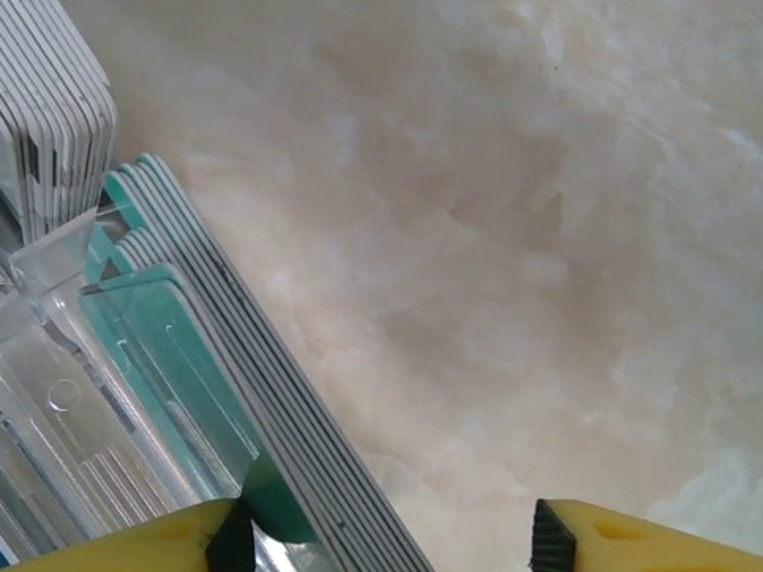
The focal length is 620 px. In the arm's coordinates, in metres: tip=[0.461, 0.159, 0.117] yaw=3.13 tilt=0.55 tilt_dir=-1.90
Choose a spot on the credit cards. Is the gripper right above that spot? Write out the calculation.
Credit cards: pixel (285, 435)
Where the gripper would land: (396, 530)
Error right in the image ≈ -0.017 m
Error up in the image ≈ 0.016 m
Image right, in the arm's axes = (cos(yaw), sin(yaw)) = (cos(3.13), sin(3.13)) = (-1.000, 0.012)
Image up, in the arm's axes = (-sin(yaw), cos(yaw)) = (-0.012, -1.000)
Move = error right × image right + error up × image up = -0.017 × (-1.000, 0.012) + 0.016 × (-0.012, -1.000) = (0.017, -0.016) m
New position = tip + move = (0.461, 0.159) + (0.017, -0.016) = (0.478, 0.143) m
Length of the move = √(0.017² + (-0.016)²) = 0.023 m
Lined up (within 0.02 m)? 0.023 ≥ 0.02, so no
